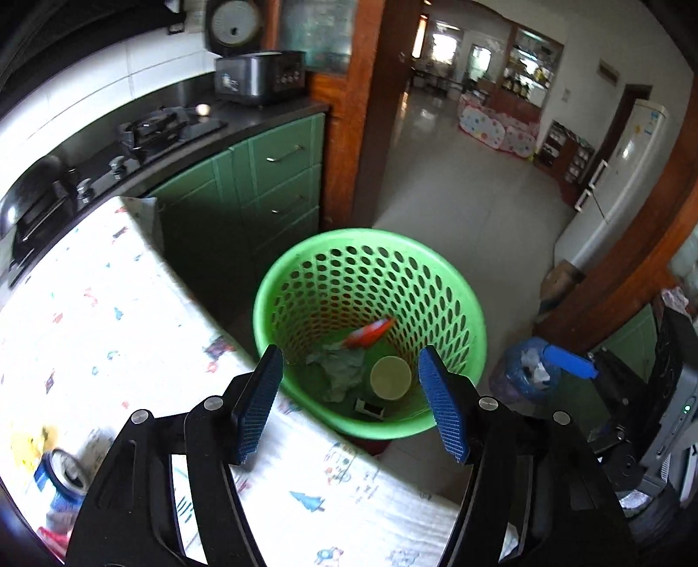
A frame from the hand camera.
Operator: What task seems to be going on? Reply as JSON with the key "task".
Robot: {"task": "putting trash from the table into a basket"}
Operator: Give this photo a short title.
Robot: Gripper in a home kitchen
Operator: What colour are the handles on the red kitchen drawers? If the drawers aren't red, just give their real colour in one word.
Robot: Green
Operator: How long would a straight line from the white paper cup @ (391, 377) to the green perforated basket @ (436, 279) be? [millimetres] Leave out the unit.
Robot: 171
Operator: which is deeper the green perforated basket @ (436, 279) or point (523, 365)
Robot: point (523, 365)
